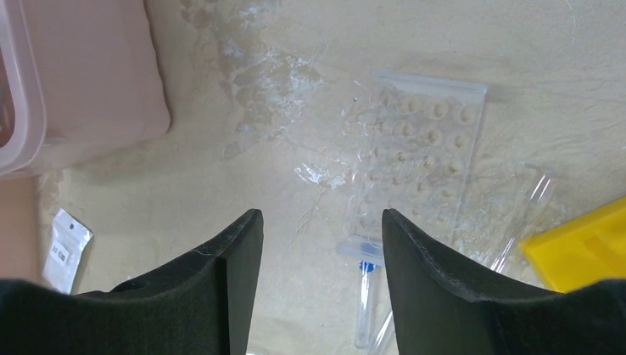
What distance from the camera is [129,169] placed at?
1.270ft

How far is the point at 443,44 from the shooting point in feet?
0.861

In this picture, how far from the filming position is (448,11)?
0.259 metres

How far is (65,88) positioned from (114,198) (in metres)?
0.174

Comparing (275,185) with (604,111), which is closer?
(604,111)

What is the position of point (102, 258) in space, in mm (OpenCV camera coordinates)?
(-233, 90, 413)

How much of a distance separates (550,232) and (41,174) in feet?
1.684

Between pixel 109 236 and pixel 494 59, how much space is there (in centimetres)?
40.8

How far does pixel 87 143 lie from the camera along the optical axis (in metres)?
0.284

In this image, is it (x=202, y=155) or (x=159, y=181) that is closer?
(x=202, y=155)

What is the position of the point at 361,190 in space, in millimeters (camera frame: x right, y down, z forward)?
(39, 11, 294)

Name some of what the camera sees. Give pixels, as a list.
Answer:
- clear rack [417, 155]

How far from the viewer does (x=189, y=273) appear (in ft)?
0.272

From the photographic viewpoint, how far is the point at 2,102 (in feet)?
1.140

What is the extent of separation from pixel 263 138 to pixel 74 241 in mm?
267

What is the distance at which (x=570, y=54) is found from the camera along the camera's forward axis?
0.765 ft

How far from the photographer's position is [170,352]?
6.3 centimetres

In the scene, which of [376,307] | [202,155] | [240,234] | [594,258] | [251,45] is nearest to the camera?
[240,234]
